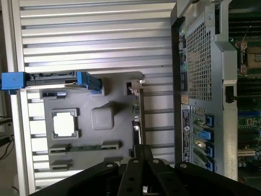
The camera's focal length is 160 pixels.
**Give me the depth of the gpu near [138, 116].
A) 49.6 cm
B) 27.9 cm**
B) 27.9 cm

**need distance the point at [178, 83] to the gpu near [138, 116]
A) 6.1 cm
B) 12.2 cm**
B) 12.2 cm

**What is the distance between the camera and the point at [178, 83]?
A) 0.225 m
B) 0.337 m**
B) 0.337 m

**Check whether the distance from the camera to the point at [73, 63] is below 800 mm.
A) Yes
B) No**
A) Yes

